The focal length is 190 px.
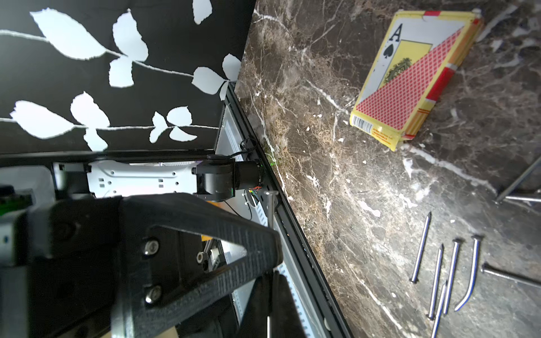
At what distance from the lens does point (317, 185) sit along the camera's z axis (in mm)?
313

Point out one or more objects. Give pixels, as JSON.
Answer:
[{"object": "nail", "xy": [272, 211]}]

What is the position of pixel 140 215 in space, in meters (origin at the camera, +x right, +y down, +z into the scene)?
(-0.062, 0.019, 0.092)

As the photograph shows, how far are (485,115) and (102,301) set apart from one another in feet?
0.913

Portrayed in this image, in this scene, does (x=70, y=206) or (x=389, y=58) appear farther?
(x=389, y=58)

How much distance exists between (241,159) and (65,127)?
0.489m

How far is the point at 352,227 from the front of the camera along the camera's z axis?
26.3 cm

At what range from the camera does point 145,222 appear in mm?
91

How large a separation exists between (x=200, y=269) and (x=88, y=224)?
0.064 m

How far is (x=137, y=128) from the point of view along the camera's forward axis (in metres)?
0.598

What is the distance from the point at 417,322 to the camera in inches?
8.00

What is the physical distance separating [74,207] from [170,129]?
25.10 inches

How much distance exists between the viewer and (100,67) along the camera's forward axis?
454 mm

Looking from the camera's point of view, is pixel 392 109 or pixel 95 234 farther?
pixel 392 109

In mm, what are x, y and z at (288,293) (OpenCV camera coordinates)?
(9, 48, 80)

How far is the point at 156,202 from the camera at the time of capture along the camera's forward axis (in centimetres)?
9.3

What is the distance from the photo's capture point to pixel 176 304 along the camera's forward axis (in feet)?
0.293

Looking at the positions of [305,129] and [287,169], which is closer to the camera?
[305,129]
